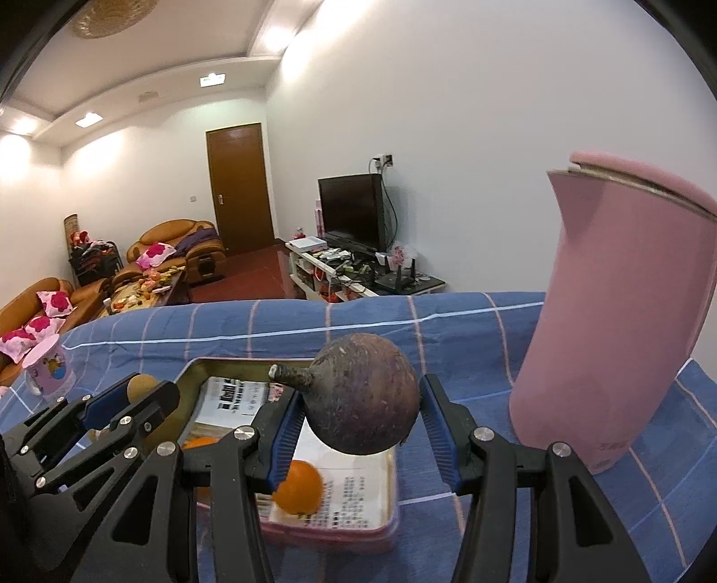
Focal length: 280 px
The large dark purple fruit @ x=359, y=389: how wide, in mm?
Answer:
I'd estimate 42 mm.
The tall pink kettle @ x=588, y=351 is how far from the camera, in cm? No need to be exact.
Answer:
Depth: 12 cm.
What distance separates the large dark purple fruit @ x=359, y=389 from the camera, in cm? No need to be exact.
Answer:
Approximately 9 cm.
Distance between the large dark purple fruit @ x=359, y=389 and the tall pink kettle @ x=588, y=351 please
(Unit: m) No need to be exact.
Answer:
0.14 m or so.
